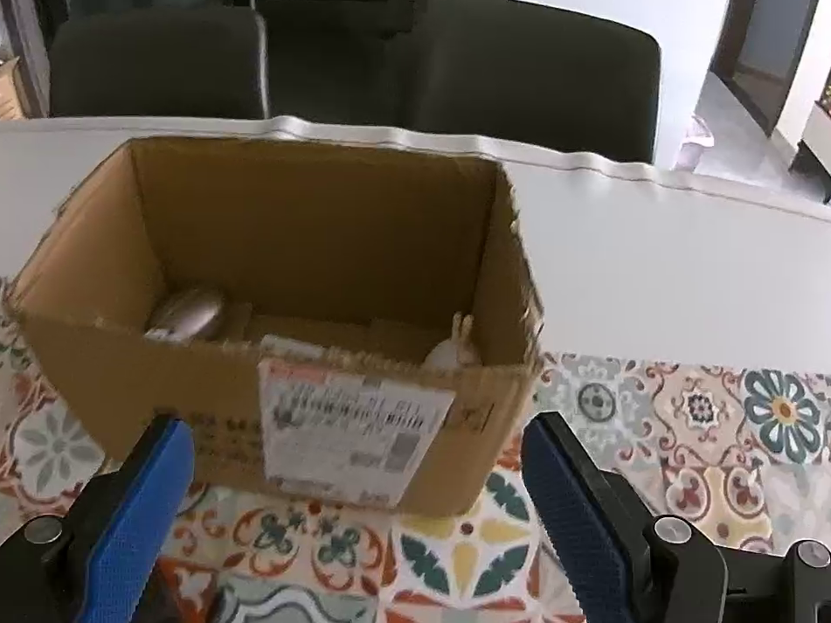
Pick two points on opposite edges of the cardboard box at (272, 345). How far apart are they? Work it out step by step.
Physical size ≈ 20.3 cm
Edges: (258, 489), (293, 142)
Size in the image = √((293 - 258)² + (489 - 142)²) = 349 px
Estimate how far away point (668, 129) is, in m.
1.375
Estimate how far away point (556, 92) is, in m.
0.697
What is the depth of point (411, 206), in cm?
32.0
